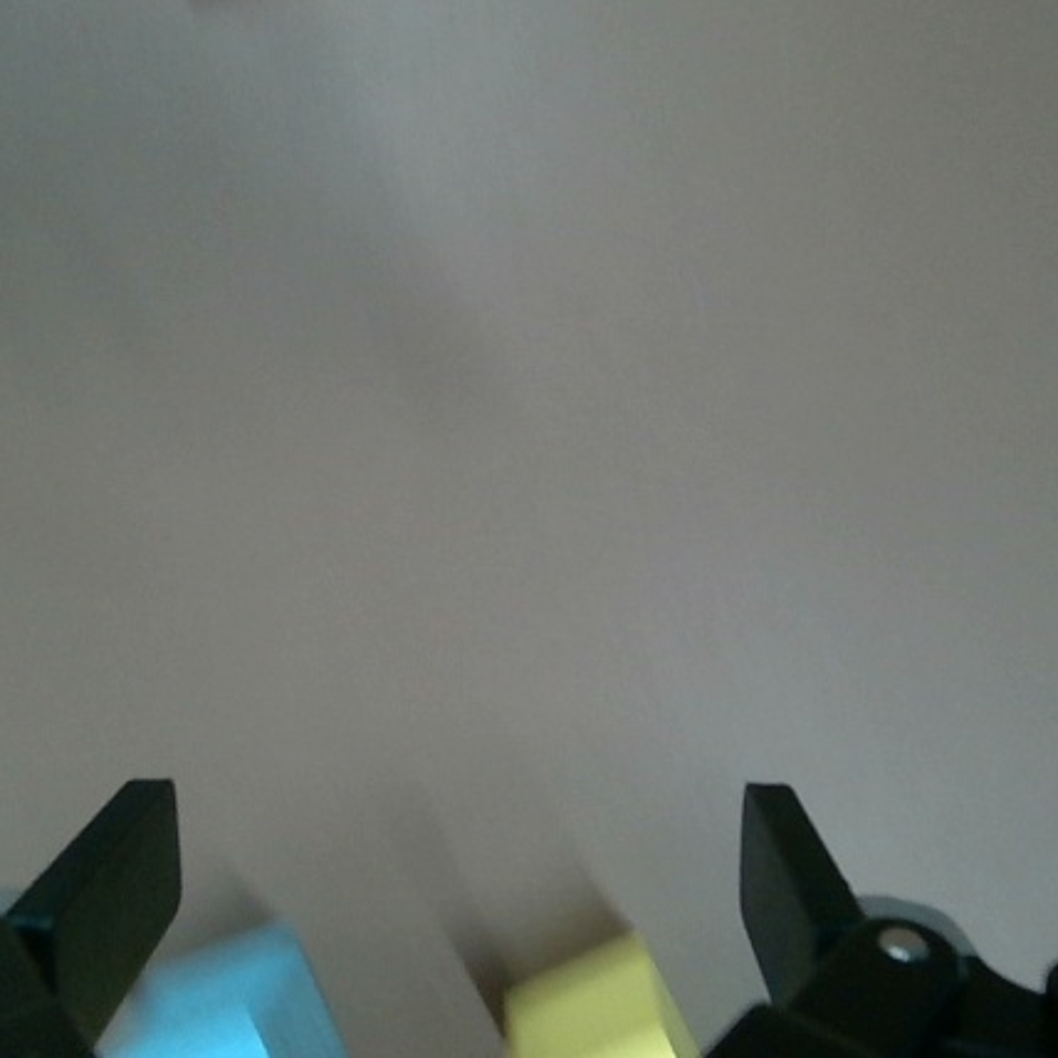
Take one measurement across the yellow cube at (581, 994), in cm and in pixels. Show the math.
True size ~ 6.4 cm
Edge pixels: (510, 994), (671, 994)
Size in the image = 671 - 510 = 161 px
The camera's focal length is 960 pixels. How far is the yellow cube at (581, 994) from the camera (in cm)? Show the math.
Distance from the camera = focal length * true size / size in the image = 960 * 6.4 / 161 = 38.2 cm
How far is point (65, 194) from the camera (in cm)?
36.6
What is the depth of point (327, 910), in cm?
37.8
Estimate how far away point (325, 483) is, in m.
0.371
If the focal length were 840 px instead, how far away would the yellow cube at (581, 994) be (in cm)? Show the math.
Distance from the camera = focal length * true size / size in the image = 840 * 6.4 / 161 = 33.4 cm
